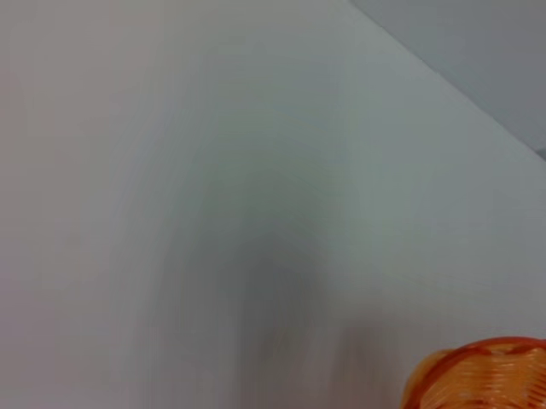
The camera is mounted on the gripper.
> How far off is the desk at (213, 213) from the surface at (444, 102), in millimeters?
259 mm.
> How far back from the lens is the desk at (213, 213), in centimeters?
22.9 cm.
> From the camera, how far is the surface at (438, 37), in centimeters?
38.3 cm.
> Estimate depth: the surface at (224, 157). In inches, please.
9.6 in.
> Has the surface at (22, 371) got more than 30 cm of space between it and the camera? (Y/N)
N.
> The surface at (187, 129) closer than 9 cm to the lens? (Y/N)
N.
